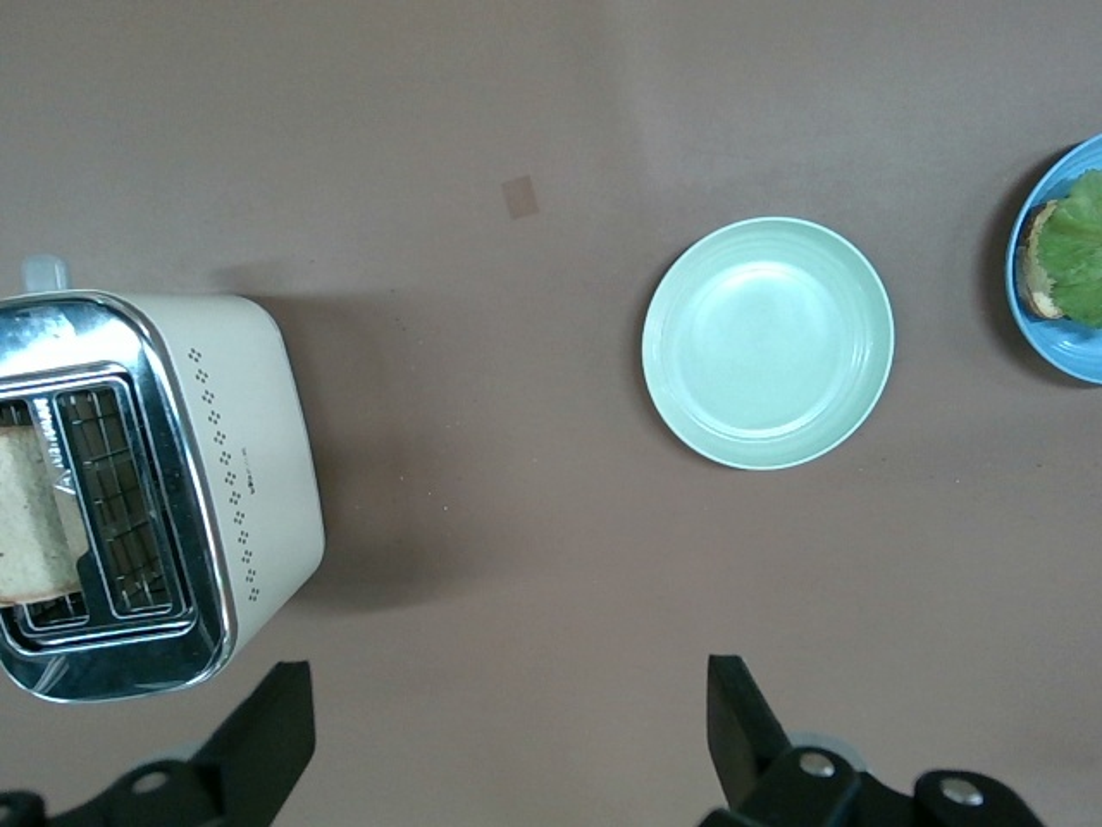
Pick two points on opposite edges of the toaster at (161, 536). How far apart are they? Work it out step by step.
True span ≈ 24.6 cm
Edge pixels: (161, 297), (161, 691)
Span in pixels = 691 - 297 = 394 px
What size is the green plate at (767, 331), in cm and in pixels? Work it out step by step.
True span ≈ 19.9 cm
Edge pixels: (767, 217), (767, 467)
Span in pixels = 467 - 217 = 250 px
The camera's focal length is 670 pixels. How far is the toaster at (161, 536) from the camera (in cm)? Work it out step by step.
Depth = focal length · true span / span in pixels = 670 · 24.6 / 394 = 41.8 cm
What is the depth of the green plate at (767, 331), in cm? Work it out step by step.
Depth = focal length · true span / span in pixels = 670 · 19.9 / 250 = 53.3 cm
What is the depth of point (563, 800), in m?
0.63
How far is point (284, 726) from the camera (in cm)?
13.5
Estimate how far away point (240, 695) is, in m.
0.61
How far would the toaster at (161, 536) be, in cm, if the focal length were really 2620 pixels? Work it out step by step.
Depth = focal length · true span / span in pixels = 2620 · 24.6 / 394 = 163.6 cm
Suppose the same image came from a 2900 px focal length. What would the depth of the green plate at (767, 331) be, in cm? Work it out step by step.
Depth = focal length · true span / span in pixels = 2900 · 19.9 / 250 = 230.8 cm
